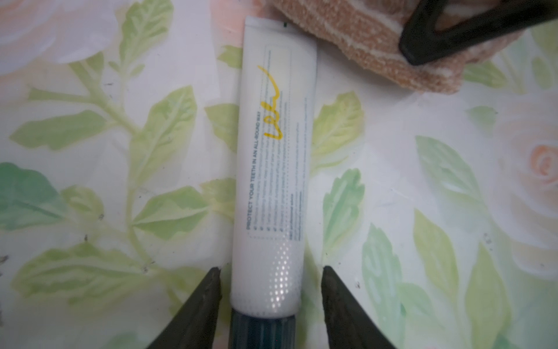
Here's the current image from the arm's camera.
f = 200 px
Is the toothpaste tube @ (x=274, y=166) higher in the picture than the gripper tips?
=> Yes.
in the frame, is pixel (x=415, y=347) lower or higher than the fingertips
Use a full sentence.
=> Pixel (x=415, y=347) is lower in the frame.
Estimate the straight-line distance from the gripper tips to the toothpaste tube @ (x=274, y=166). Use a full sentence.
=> The separation between the fingertips and the toothpaste tube measures 5.2 cm.
